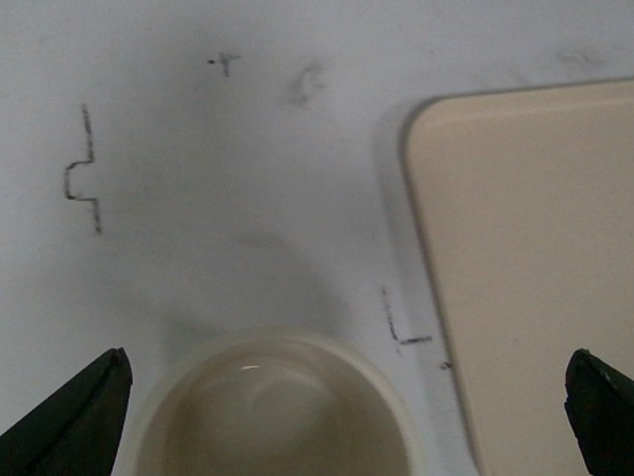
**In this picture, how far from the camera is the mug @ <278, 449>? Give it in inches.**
Approximately 9.5 in.

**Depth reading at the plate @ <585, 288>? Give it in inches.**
About 11.3 in.

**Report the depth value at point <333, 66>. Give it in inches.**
Looks like 11.7 in.

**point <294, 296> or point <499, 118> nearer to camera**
Point <294, 296> is the nearer one.

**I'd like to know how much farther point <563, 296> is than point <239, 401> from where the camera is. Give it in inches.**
I'd say 1.6 in.

